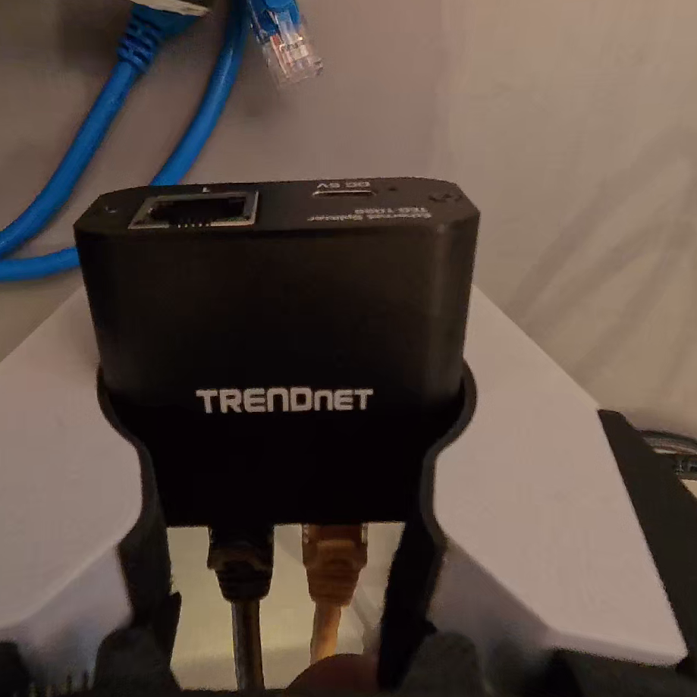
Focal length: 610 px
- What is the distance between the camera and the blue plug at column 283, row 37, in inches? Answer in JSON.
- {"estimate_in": 5.8}
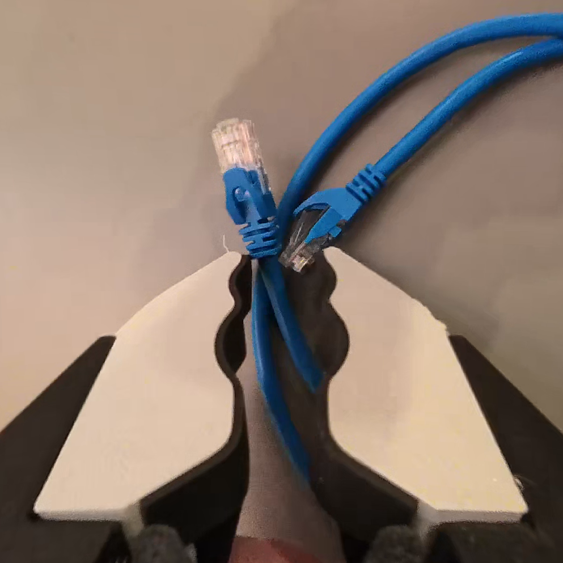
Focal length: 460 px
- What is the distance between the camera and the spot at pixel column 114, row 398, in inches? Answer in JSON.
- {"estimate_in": 3.1}
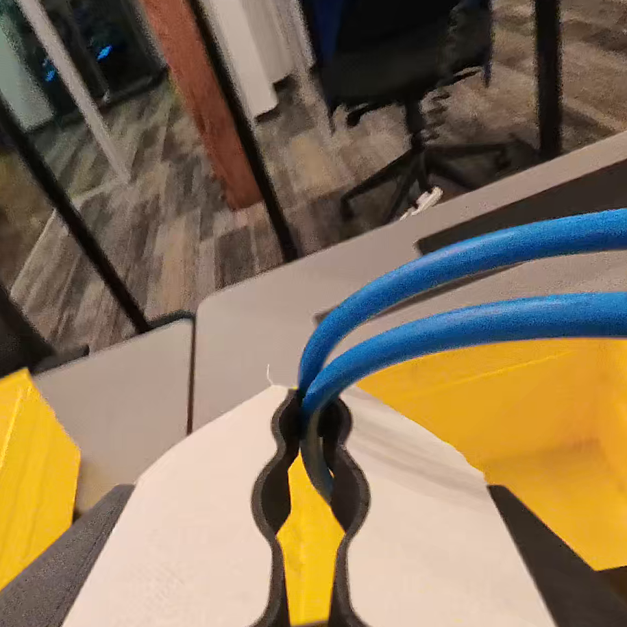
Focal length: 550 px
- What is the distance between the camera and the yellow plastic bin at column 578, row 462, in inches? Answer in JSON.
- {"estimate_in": 13.6}
